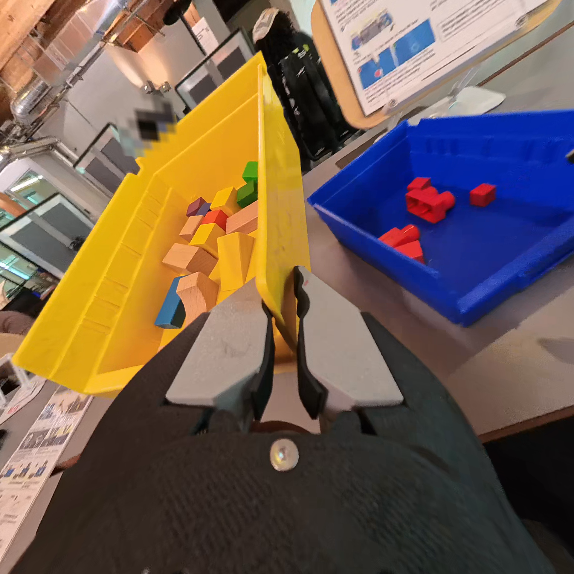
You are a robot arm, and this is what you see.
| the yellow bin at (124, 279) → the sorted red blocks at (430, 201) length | 40.5 centimeters |
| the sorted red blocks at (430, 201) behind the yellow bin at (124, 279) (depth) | 10.6 centimeters |
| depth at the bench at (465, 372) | 23.4 centimeters |
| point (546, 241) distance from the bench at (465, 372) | 13.9 centimeters |
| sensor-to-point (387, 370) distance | 7.2 centimeters |
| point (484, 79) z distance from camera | 54.5 centimeters |
